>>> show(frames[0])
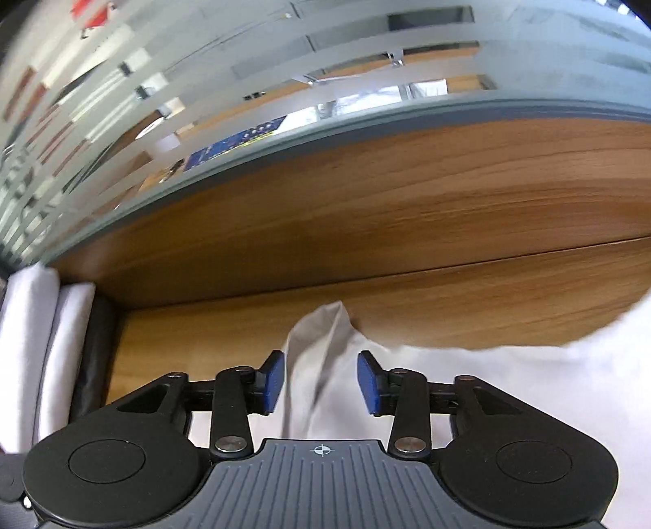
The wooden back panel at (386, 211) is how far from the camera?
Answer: About 22.2 centimetres.
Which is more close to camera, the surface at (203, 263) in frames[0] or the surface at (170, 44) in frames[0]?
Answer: The surface at (170, 44) in frames[0].
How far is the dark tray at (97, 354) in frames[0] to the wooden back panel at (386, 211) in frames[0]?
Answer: About 37.3 centimetres.
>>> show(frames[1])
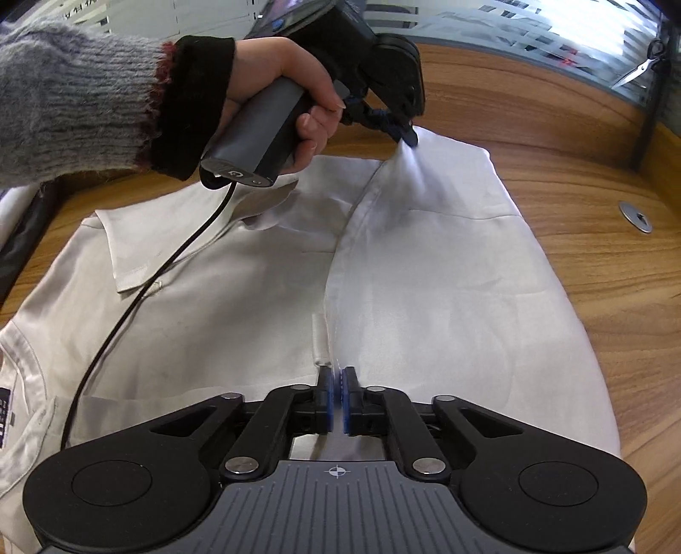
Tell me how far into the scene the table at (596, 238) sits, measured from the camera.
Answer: About 24.6 centimetres.
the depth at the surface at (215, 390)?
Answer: About 16.5 centimetres.
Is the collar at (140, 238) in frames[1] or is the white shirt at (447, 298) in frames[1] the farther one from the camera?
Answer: The collar.
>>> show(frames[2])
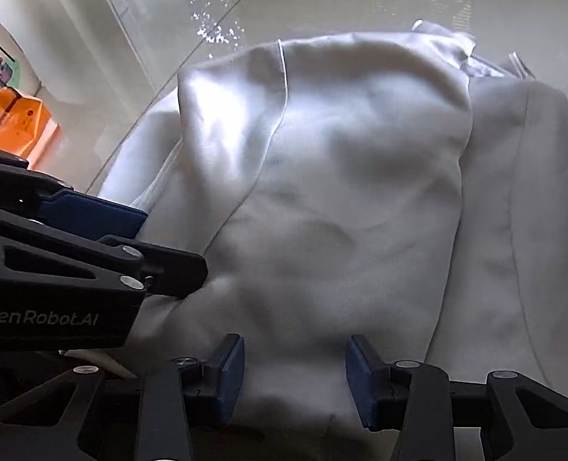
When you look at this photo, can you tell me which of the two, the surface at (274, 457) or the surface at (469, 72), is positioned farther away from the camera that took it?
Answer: The surface at (469, 72).
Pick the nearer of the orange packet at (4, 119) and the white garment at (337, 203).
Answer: The white garment.
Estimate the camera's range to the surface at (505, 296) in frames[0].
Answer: About 21.1 centimetres.
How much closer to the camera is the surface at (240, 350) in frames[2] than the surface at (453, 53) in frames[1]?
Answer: 16.8 centimetres.
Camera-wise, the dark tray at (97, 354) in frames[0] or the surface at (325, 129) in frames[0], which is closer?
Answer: The surface at (325, 129) in frames[0].
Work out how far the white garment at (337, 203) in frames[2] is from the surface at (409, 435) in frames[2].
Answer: About 13.8 centimetres.
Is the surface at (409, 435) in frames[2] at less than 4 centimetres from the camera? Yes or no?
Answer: No.
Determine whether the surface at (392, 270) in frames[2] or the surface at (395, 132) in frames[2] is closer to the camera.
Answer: The surface at (392, 270) in frames[2].
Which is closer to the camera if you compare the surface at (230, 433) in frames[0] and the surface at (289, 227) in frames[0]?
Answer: The surface at (230, 433) in frames[0].
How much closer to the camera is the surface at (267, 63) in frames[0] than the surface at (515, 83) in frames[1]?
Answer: 17.2 centimetres.
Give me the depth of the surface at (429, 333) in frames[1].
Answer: About 18.8 centimetres.
